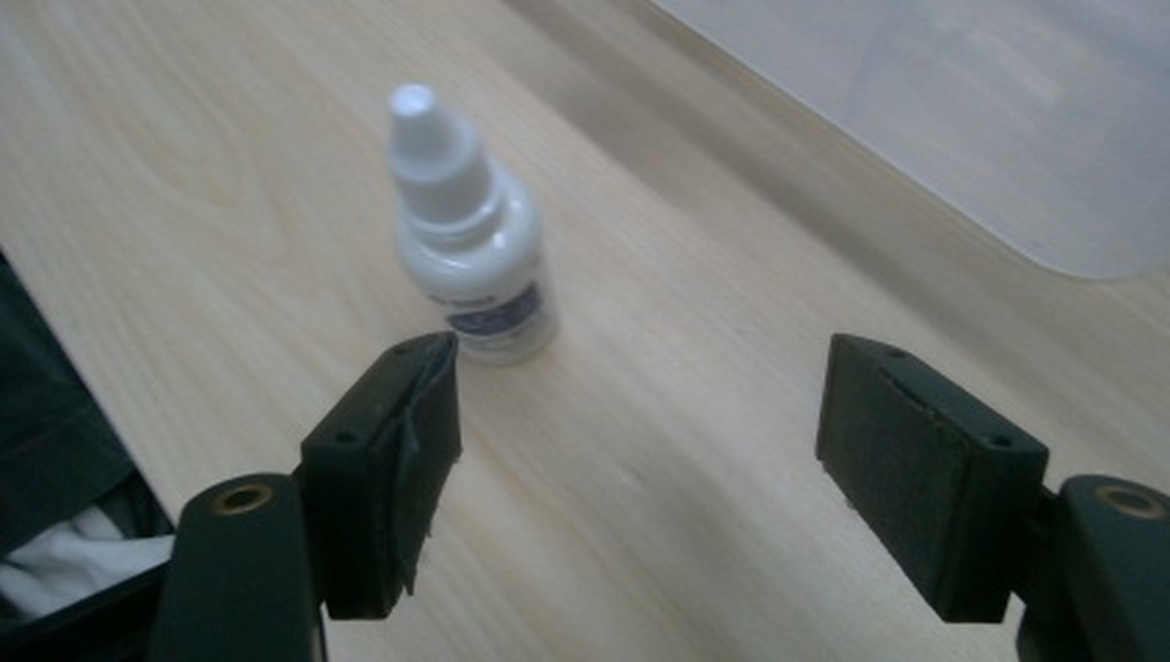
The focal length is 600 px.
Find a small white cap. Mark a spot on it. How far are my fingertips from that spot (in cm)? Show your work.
Where the fingertips would meet: pixel (631, 365), depth ≈ 11.2 cm
Small white cap: pixel (440, 166), depth ≈ 10.2 cm
Ahead = object depth − fingertip depth = 10.2 − 11.2 = -1.0 cm
Right of the fingertips ≈ -3.3 cm
Down from the fingertips ≈ -3.4 cm
Total distance = √(ahead² + right² + down²) = √((-1.0)² + (-3.3)² + (-3.4)²) = 4.8 cm
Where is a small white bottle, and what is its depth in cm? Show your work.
Pixel: (470, 222)
Edge pixels: (398, 233), (534, 211)
Size in pixels = √((534 − 398)² + (233 − 211)²) = 138 px
Actual size ≈ 2.7 cm
Distance from the camera = focal length × actual size / size in pixels = 600 × 2.7 / 138 = 11.7 cm
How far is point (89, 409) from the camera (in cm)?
23.8
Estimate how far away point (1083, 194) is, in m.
0.170
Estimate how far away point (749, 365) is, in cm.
15.9
